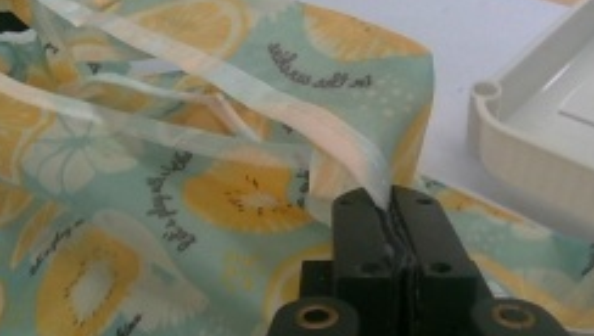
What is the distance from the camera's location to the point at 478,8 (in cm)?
40.4

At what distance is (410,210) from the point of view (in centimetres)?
9.7

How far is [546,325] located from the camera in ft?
0.213

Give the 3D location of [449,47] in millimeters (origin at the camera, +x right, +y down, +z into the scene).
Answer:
(108, -85, 373)

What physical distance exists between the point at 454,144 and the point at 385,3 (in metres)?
0.174

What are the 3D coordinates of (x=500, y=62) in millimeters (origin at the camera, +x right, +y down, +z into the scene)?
(137, -71, 352)

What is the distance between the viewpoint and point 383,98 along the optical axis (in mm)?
126

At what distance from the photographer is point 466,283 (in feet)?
0.241

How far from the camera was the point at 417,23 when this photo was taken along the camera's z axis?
1.320ft

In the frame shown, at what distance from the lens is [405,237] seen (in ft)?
0.292

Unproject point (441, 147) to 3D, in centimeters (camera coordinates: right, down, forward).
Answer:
(8.4, -1.2, 30.2)

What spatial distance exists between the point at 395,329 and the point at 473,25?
35.7 cm

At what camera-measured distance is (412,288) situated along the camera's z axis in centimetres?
7.7

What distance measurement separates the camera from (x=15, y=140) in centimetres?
21.3
